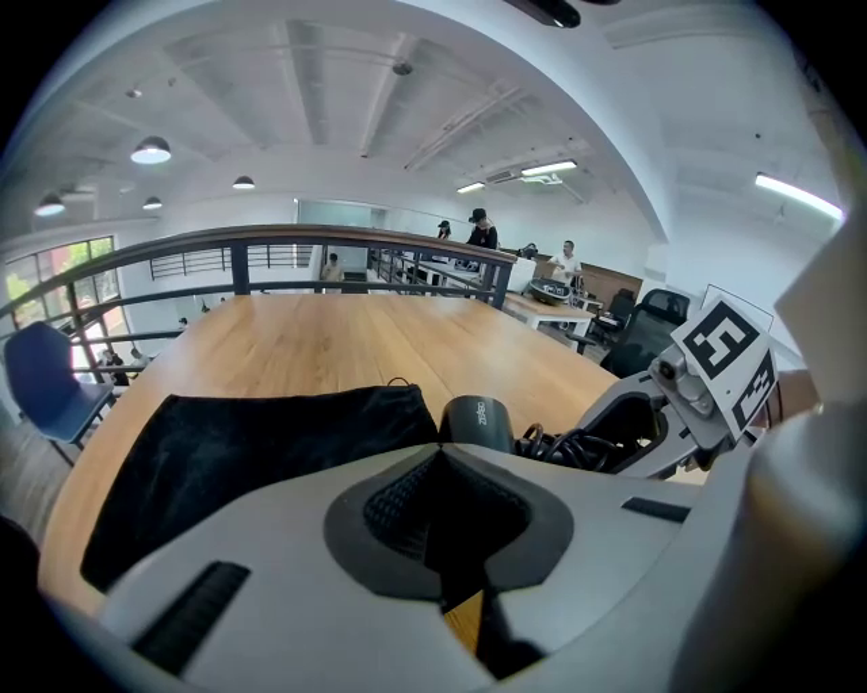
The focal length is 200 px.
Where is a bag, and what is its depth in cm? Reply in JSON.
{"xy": [258, 448], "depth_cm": 15.4}
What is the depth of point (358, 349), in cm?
36.7
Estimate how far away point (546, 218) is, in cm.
404.5
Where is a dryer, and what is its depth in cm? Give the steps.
Location: (478, 417)
Edge pixels: (443, 415), (510, 427)
Size in the image = sqrt((510 - 443)^2 + (427 - 415)^2) = 68 px
Real size: about 5.1 cm
Depth = focal length * real size / size in the image = 200 * 5.1 / 68 = 15.0 cm
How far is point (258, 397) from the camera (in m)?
0.21
